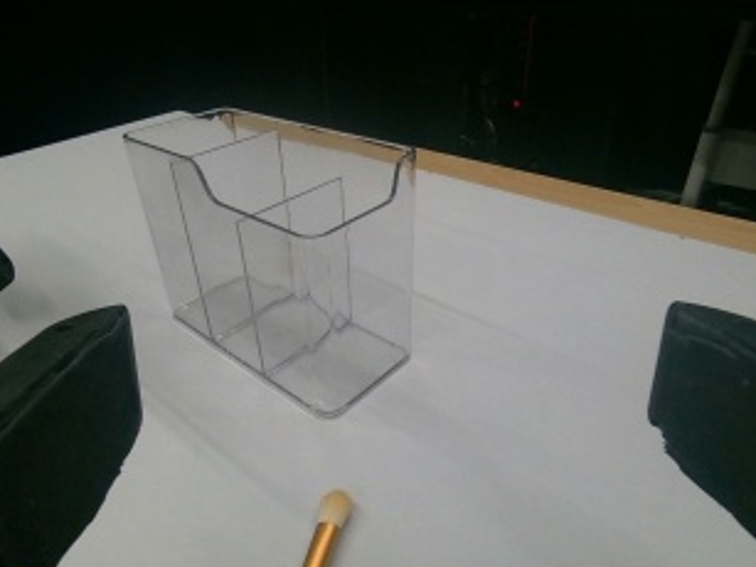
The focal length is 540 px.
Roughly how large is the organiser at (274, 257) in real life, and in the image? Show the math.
Real size ≈ 12.6 cm
Opposite edges: (264, 379), (270, 115)
Apparent size = sqrt((270 - 264)^2 + (379 - 115)^2) = 264 px
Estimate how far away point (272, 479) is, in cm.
20.3
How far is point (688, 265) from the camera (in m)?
0.321
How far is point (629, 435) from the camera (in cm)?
21.4
